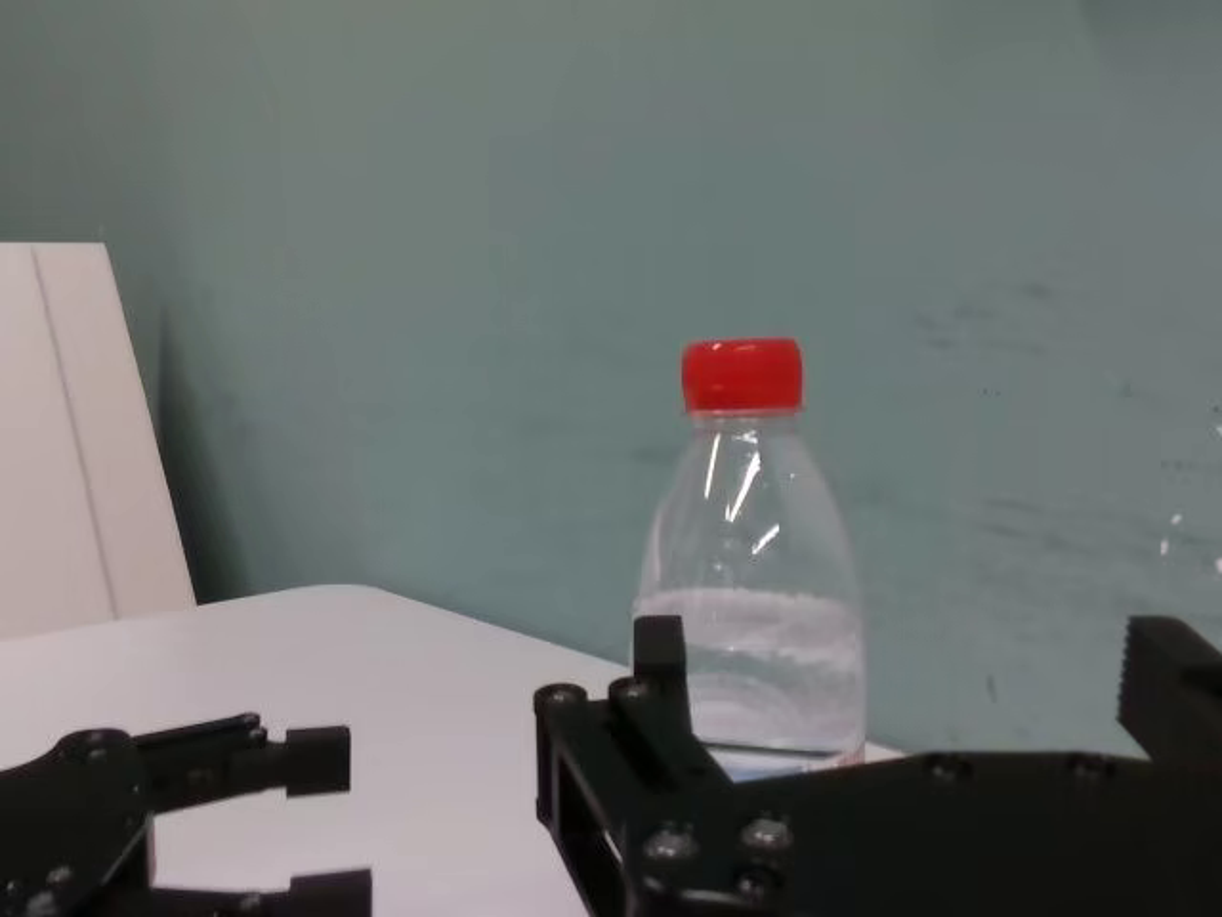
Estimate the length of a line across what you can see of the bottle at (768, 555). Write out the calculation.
Real span ≈ 5.4 cm
Edge pixels: (642, 571), (847, 545)
Span in the image = √((847 - 642)² + (571 - 545)²) = 207 px
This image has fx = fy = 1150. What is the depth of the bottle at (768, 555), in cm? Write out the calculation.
Depth = focal length · real span / span in the image = 1150 · 5.4 / 207 = 30.0 cm
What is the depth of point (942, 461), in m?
0.579
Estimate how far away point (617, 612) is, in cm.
78.5
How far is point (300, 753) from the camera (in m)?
0.334
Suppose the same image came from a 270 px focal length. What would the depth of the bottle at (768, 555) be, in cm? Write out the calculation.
Depth = focal length · real span / span in the image = 270 · 5.4 / 207 = 7.0 cm
